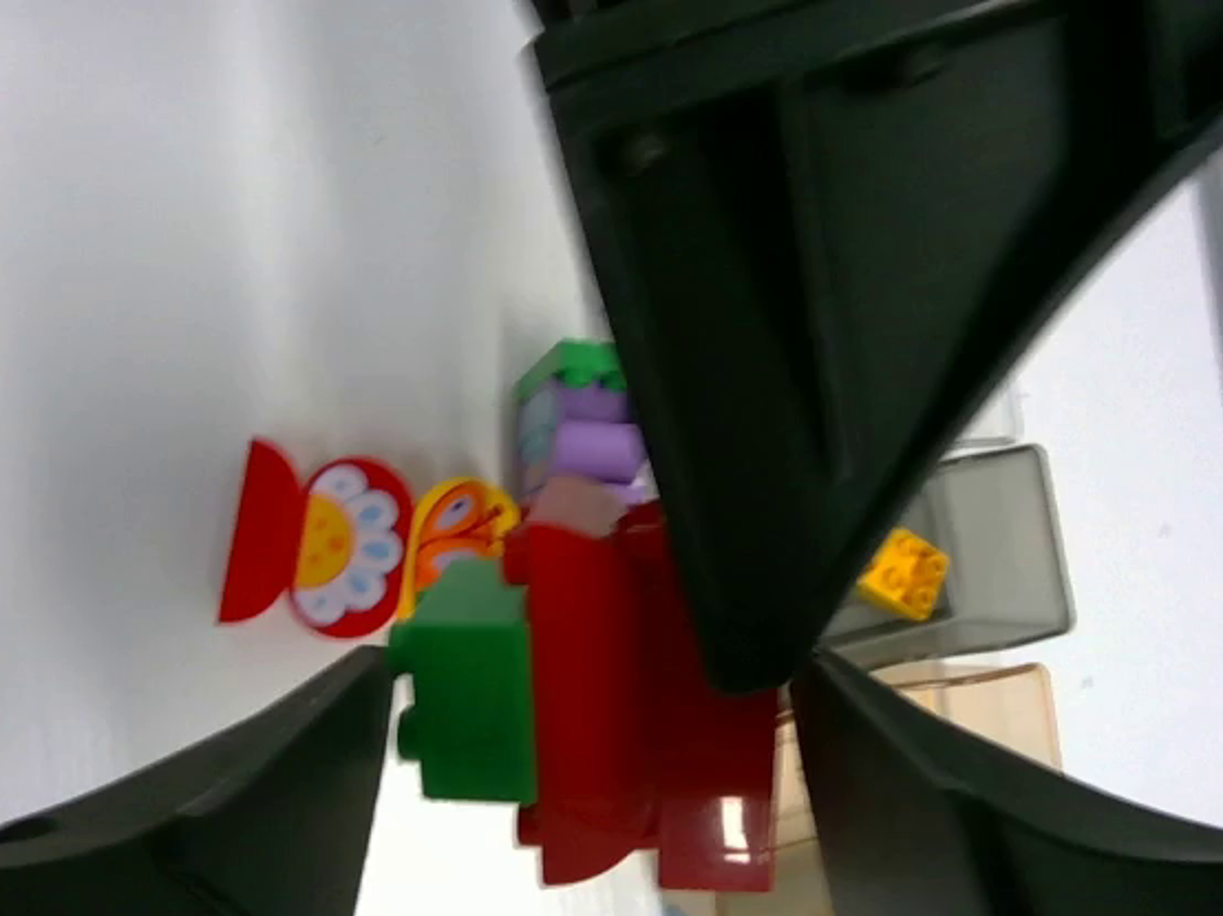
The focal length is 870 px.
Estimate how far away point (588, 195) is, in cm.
8.8
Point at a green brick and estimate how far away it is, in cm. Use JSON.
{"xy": [462, 645], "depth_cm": 13.1}
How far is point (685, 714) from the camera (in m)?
0.133
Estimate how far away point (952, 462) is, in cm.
38.8
